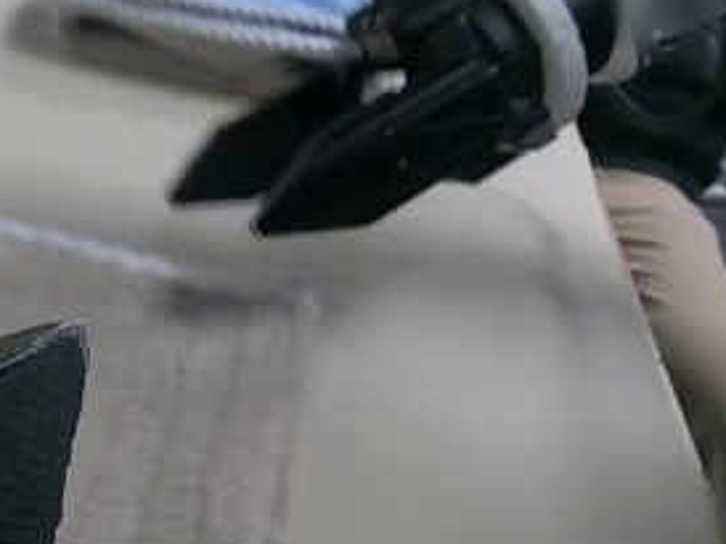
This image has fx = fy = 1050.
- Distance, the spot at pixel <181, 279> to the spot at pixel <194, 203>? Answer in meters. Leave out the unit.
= 0.042
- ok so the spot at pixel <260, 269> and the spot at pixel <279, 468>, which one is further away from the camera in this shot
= spot at pixel <260, 269>
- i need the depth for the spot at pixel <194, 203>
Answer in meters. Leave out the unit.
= 0.343
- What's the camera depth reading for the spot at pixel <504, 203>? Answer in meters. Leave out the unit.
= 0.471
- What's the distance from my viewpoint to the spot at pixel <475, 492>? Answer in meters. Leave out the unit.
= 0.283
